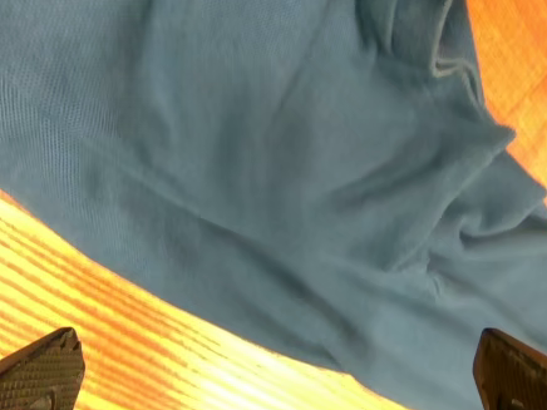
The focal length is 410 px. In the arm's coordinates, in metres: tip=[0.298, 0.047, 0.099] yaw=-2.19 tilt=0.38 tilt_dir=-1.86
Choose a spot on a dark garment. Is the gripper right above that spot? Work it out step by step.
Dark garment: pixel (235, 126)
Going straight down, the gripper lands at: (196, 200)
Offset right in the picture ≈ 0.019 m
Offset up in the picture ≈ 0.035 m
Picture right, in the arm's axes = (cos(yaw), sin(yaw)) = (cos(-2.19), sin(-2.19)) = (-0.580, -0.814)
Picture up, in the arm's axes = (-sin(yaw), cos(yaw)) = (0.814, -0.580)
Move = offset right × picture right + offset up × picture up = 0.019 × (-0.580, -0.814) + 0.035 × (0.814, -0.580) = (0.017, -0.036) m
Target = tip + move = (0.298, 0.047) + (0.017, -0.036) = (0.315, 0.011) m
Distance to move = √(0.017² + (-0.036)²) = 0.040 m
Lined up (within 0.02 m)? 0.040 ≥ 0.02, so no
